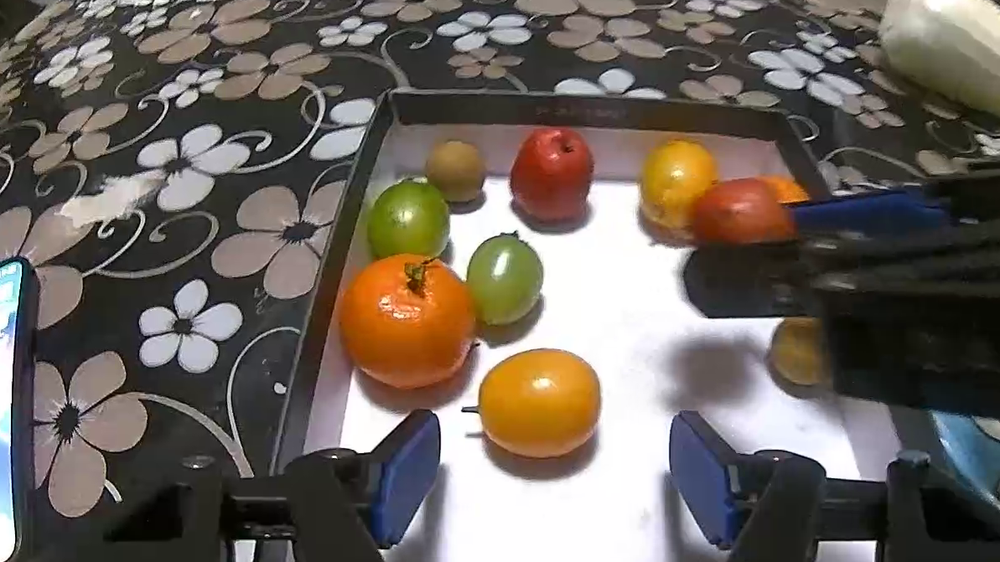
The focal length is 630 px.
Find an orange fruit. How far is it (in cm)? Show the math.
Location: (406, 314)
Opposite edges: (340, 334), (473, 308)
Apparent span = √((473 − 340)² + (334 − 308)²) = 136 px
Real span ≈ 4.1 cm
Distance = focal length × real span ÷ apparent span = 630 × 4.1 ÷ 136 = 19.0 cm
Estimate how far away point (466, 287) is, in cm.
19.6
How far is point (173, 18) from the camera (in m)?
0.39
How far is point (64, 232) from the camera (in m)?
0.23
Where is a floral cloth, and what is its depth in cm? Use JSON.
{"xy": [159, 144], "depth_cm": 28.2}
